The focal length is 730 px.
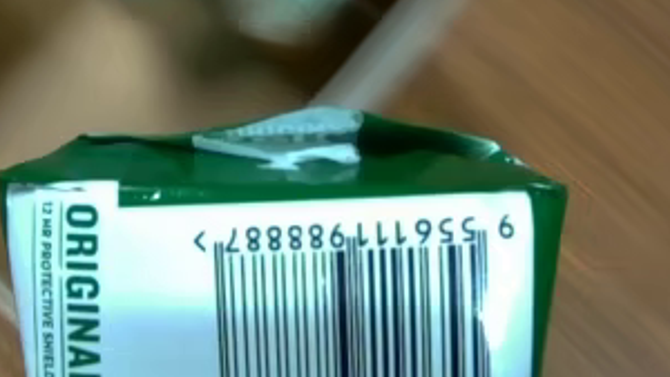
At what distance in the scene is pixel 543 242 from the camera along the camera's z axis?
0.221ft

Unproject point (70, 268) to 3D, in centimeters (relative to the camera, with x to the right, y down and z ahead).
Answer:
(-2.3, 0.7, 6.3)

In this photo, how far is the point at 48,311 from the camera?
0.064 m

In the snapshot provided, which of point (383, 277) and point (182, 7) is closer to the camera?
point (383, 277)

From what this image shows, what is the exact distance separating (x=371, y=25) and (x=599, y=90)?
0.110 m

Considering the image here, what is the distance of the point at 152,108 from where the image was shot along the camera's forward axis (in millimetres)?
327

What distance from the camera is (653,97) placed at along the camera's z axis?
0.342 m

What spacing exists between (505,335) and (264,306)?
2.2cm

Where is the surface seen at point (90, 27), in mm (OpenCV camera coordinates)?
(-115, -76, 331)

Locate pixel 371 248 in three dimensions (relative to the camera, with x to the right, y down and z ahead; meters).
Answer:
(0.003, 0.005, 0.064)

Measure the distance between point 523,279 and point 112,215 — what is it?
0.037 meters

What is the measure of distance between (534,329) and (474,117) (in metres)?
0.275

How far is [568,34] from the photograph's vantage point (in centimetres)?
34.3

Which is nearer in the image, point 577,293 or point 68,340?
point 68,340

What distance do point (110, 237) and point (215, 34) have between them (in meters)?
0.284

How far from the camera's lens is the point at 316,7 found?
0.338 metres

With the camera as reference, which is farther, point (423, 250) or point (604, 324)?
point (604, 324)

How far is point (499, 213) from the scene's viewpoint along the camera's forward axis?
65 mm

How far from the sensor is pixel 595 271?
1.085 ft

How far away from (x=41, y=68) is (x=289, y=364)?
0.302 m

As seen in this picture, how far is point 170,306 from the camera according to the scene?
0.065 meters
